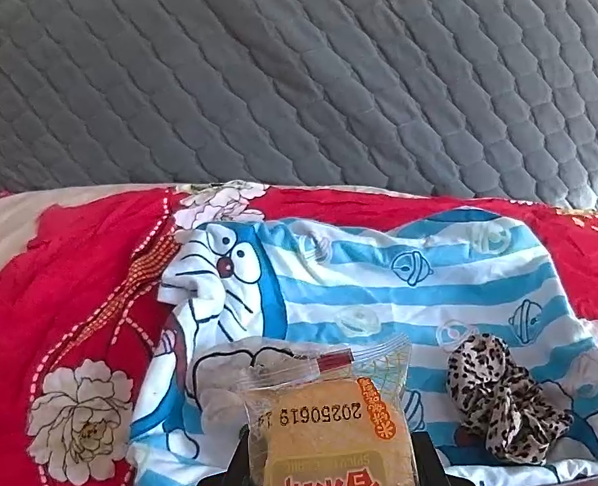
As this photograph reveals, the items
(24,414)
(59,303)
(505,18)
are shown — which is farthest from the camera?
(505,18)

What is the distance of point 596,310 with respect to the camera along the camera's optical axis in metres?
0.332

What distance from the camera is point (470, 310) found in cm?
33.1

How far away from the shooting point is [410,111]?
53.4cm

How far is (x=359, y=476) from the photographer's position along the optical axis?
0.266ft

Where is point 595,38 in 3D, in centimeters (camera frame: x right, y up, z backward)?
(42.7, 34.6, -46.4)

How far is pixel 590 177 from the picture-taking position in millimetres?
561

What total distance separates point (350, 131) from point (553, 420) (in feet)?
1.429

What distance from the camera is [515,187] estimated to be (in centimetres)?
57.3

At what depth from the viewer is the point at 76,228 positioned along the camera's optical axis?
1.390 ft

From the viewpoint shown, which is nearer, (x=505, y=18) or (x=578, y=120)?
(x=505, y=18)

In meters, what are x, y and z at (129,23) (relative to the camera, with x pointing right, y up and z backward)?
(-0.229, 0.306, -0.475)

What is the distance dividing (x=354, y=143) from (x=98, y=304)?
0.379 meters

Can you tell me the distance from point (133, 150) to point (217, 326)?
14.69 inches

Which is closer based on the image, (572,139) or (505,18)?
(505,18)

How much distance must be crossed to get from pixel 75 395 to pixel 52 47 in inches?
19.34

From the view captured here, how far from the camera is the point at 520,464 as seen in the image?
0.185 metres

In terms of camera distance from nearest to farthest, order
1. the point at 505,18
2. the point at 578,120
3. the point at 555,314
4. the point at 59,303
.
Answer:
1. the point at 555,314
2. the point at 59,303
3. the point at 505,18
4. the point at 578,120

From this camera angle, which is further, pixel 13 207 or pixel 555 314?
pixel 13 207

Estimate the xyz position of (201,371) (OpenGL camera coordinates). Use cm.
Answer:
(-6.3, -7.9, -25.0)

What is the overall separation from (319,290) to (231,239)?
0.285ft

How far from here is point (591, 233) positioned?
440 mm

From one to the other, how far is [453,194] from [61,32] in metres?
0.616
